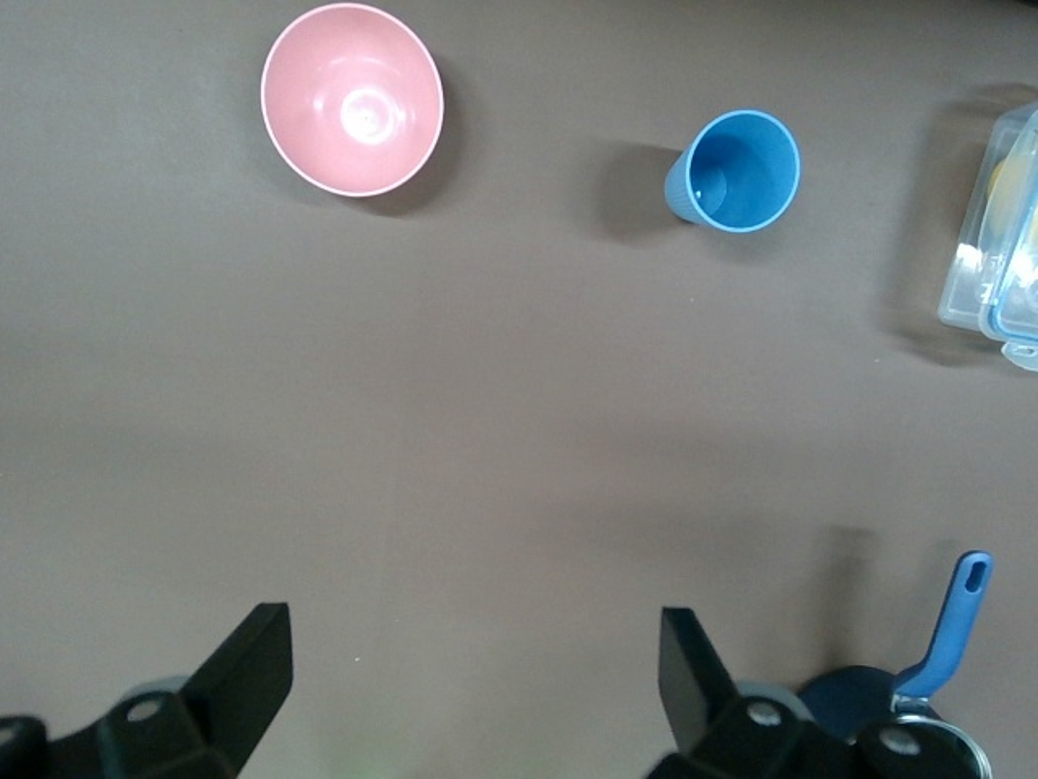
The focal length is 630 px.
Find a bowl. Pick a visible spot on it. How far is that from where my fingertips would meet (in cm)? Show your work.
Where the fingertips would meet: at (481, 620), depth ≈ 16.4 cm
Bowl: at (351, 90), depth ≈ 50.4 cm
Ahead = object depth − fingertip depth = 50.4 − 16.4 = 34.0 cm
Right of the fingertips ≈ -12.8 cm
Down from the fingertips ≈ -30.4 cm
Distance = √(ahead² + right² + down²) = √(34.0² + (-12.8)² + (-30.4)²) = 47.4 cm
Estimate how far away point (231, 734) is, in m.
0.118
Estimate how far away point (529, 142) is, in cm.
53.2
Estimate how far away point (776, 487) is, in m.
0.611
